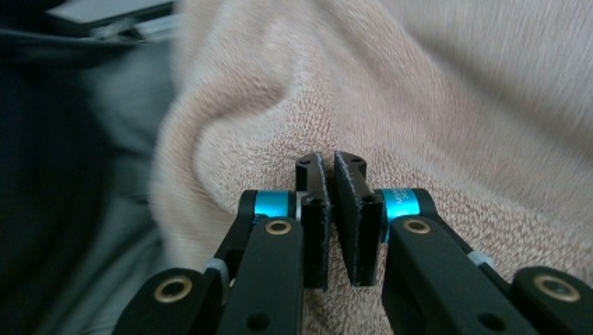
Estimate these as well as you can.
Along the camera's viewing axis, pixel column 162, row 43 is 33.6 cm out.
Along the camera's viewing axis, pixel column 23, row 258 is 19.6 cm out.
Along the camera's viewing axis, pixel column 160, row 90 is 30.8 cm out.
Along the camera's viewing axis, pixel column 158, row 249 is 25.5 cm out.
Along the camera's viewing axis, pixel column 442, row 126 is 16.3 cm out.
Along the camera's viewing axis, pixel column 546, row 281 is 5.6 cm out.
